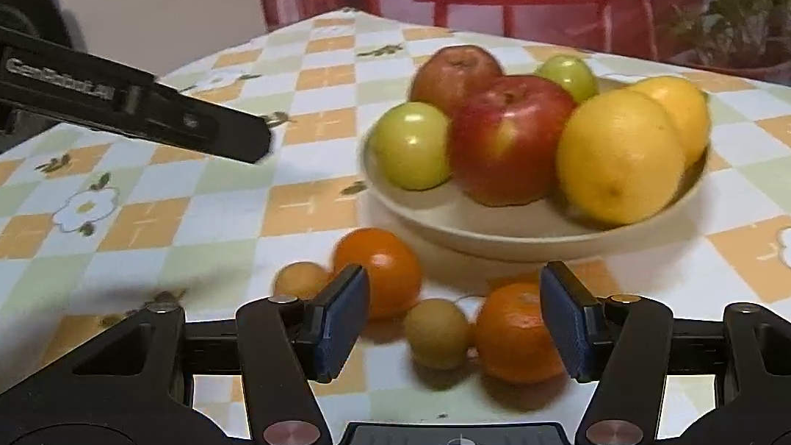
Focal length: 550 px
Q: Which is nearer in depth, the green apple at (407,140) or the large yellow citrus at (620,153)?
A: the large yellow citrus
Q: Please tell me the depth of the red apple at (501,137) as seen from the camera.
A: roughly 0.247 m
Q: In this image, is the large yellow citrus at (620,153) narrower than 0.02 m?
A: no
